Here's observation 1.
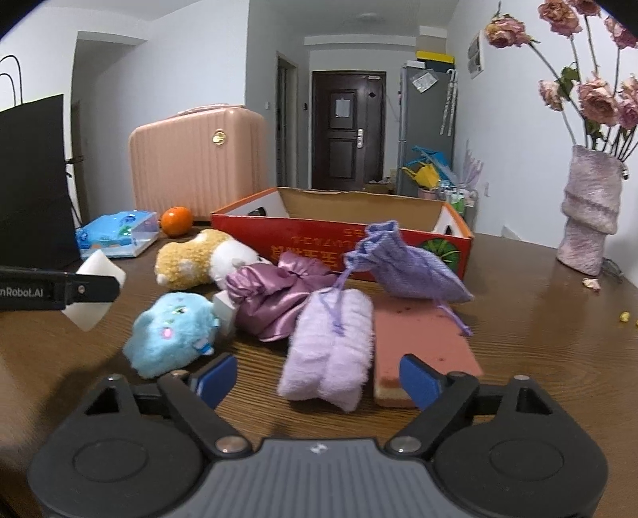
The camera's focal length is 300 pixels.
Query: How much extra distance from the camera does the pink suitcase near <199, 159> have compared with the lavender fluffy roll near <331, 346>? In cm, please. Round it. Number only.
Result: 32
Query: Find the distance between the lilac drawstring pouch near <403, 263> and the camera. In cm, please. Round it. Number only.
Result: 22
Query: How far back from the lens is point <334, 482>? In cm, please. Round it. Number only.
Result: 5
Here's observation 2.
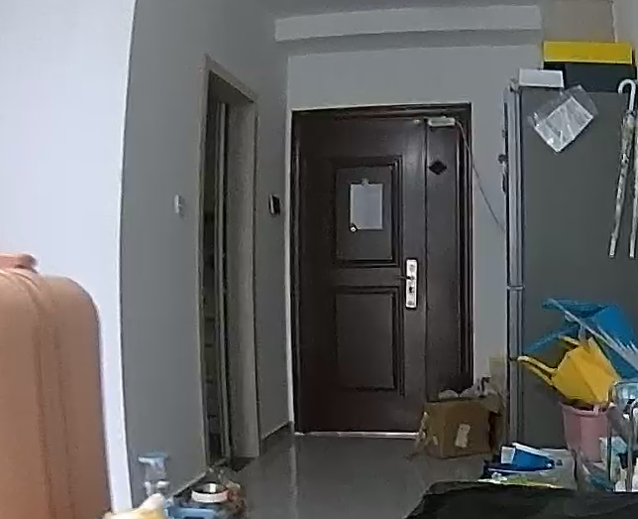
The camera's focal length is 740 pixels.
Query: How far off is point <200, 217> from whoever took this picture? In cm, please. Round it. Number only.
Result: 356
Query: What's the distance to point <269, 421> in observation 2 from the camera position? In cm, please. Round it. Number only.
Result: 440
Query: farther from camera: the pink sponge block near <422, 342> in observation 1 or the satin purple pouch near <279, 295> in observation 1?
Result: satin purple pouch
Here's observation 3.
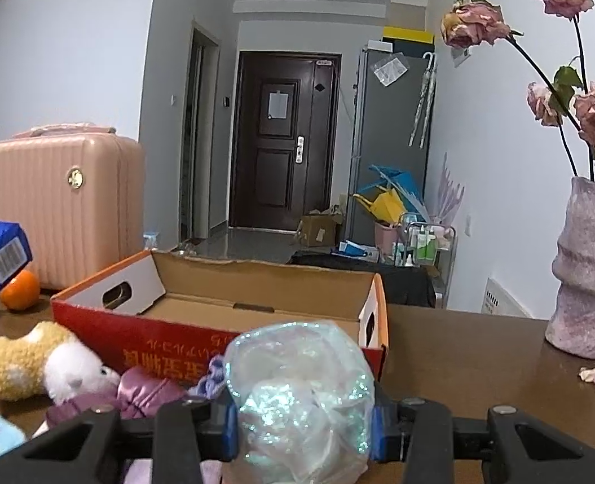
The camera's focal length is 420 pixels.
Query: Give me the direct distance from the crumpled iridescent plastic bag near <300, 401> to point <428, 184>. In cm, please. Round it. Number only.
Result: 293
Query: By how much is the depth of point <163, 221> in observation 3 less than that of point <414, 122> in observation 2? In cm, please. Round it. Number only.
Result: 144
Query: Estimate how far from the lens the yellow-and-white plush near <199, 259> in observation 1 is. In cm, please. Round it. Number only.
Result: 32
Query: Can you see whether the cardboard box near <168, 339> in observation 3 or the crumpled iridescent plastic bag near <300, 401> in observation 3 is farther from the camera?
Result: cardboard box
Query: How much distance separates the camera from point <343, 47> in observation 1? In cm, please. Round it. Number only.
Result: 348
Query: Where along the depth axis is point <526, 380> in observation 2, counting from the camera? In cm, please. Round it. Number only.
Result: 283
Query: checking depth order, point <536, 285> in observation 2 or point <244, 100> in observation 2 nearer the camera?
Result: point <536, 285> in observation 2
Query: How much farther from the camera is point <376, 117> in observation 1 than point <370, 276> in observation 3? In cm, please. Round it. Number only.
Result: 351
